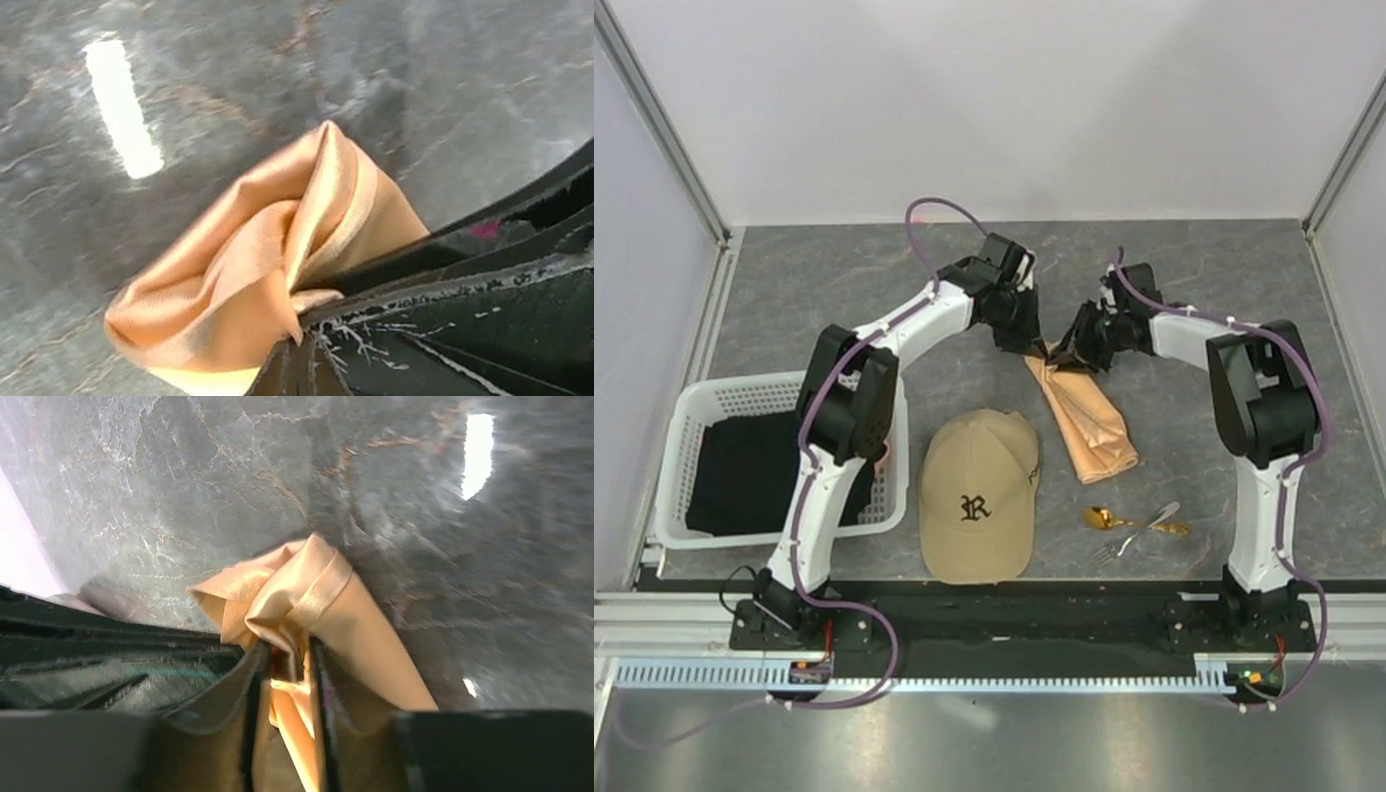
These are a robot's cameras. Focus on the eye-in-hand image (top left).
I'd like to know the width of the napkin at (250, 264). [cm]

For the napkin at (250, 264), the width is 3.5 centimetres.

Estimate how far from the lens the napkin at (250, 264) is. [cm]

The distance from the camera to the napkin at (250, 264) is 14.1 centimetres.

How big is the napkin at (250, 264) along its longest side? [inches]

Taking its longest dimension, the napkin at (250, 264) measures about 3.0 inches.

